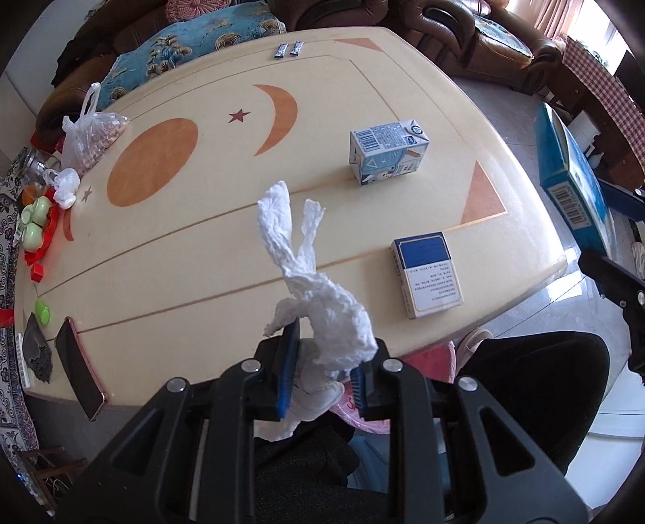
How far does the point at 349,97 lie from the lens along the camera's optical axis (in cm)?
36.0

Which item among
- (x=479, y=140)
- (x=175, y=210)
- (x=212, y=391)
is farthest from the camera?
(x=479, y=140)

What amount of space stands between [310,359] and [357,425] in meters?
0.40

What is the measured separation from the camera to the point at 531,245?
0.908ft

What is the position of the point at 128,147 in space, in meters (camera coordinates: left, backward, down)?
(0.396, -0.351, -0.228)

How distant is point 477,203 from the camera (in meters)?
0.30

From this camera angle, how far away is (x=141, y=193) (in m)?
0.31

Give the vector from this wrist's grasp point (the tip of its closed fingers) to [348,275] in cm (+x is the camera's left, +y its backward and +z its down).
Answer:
(-2.8, -13.8, -1.7)

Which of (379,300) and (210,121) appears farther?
(210,121)

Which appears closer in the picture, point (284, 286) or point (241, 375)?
point (241, 375)

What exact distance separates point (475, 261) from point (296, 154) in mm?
276

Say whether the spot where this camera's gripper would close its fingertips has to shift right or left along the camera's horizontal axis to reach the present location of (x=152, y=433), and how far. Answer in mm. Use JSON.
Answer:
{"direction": "left", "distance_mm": 49}

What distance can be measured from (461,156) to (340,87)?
24.2cm

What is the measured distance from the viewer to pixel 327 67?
15.60 inches

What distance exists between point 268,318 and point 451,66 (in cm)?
162.0

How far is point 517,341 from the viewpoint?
43.0 cm

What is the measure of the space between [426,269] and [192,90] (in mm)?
564

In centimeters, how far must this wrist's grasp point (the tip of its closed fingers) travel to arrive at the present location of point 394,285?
15.5

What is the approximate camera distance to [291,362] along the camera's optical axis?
87 millimetres

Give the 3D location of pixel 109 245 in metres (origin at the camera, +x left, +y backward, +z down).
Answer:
(0.339, -0.286, -0.022)

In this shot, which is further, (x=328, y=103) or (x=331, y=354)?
(x=328, y=103)

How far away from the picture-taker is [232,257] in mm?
276

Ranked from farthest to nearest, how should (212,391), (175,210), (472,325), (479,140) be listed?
(479,140) → (175,210) → (472,325) → (212,391)

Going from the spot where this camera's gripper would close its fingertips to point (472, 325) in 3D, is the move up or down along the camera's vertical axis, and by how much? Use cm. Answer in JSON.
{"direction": "down", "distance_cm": 4.5}

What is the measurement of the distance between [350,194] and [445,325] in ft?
0.63

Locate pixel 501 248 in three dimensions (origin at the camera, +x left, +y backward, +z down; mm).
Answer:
(-244, -276, -15)

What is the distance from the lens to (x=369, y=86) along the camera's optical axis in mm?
372
